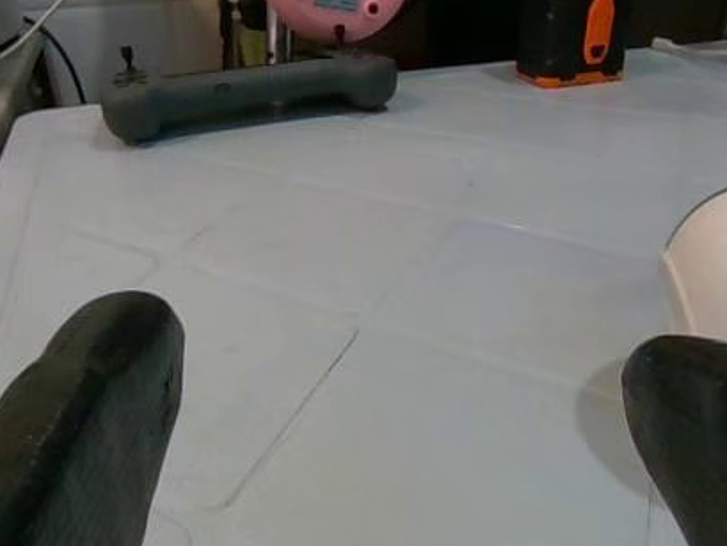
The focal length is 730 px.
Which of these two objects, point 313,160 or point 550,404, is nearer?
point 550,404

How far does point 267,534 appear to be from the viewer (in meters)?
0.18

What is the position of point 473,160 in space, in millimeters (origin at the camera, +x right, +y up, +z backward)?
(65, 67, -428)

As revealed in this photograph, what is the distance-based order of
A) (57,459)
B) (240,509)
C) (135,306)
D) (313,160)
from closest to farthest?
(57,459)
(135,306)
(240,509)
(313,160)

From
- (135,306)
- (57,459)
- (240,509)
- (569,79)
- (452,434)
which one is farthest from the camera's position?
(569,79)

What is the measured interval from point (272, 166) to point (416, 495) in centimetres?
27.2

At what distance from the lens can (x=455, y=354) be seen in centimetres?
25.4

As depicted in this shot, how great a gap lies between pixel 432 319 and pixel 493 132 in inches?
9.29

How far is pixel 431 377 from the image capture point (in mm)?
243

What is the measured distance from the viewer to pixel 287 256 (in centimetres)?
32.3

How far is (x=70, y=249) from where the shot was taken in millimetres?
335

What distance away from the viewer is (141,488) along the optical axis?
0.08 meters

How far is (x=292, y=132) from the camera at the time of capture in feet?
1.58

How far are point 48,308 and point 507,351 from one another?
7.22 inches

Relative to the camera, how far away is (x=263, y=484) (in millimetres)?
200

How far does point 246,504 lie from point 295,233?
17.2 cm

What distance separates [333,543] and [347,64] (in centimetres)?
38.0

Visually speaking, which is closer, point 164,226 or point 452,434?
point 452,434

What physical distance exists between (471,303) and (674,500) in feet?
0.63

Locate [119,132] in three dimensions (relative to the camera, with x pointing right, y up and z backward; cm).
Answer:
(-15.6, 8.9, -45.6)

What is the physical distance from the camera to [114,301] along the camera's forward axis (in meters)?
0.09

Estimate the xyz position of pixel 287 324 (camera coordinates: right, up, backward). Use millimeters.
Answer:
(-30, -20, -274)

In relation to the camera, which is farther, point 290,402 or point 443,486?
point 290,402
